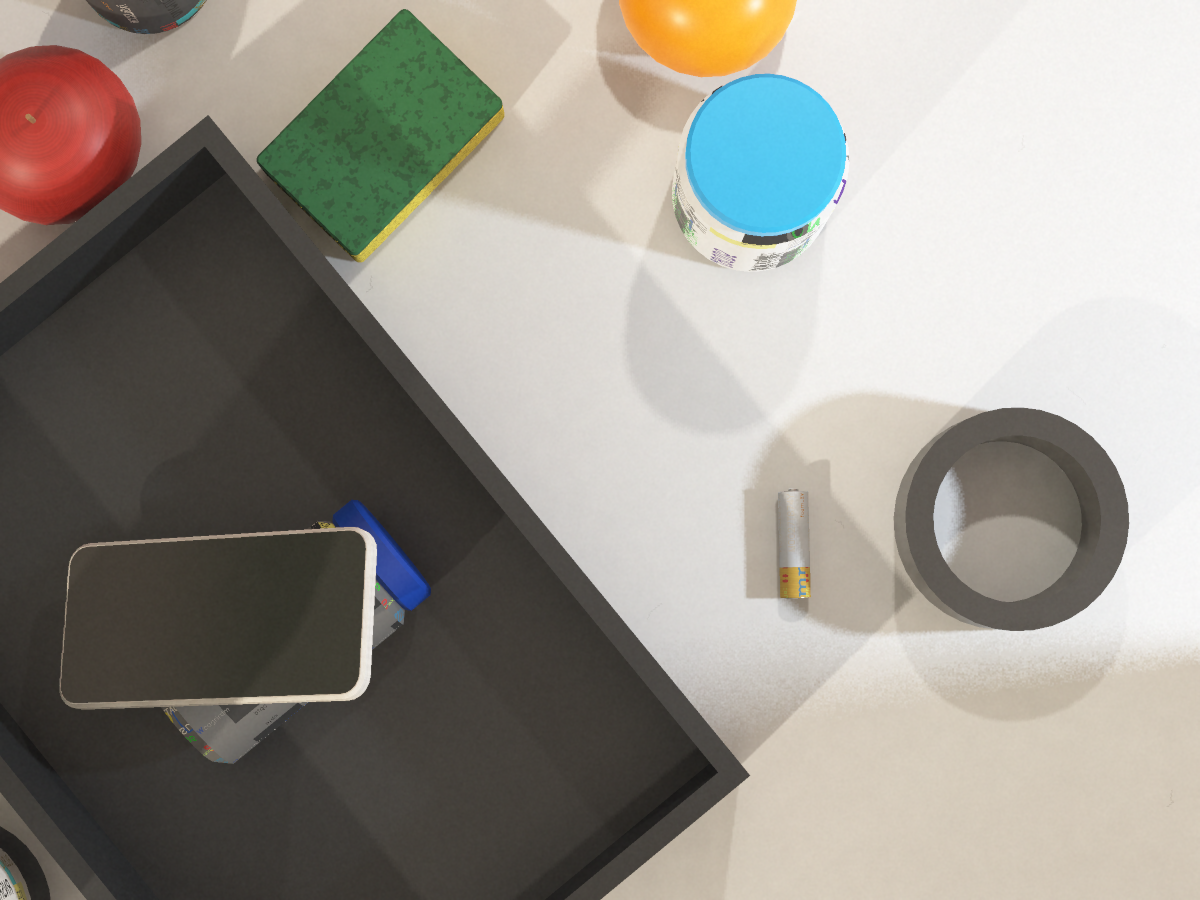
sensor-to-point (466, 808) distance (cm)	123
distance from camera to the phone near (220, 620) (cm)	116
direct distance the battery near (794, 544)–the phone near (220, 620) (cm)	27
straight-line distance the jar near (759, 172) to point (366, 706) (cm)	32
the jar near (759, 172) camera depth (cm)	113
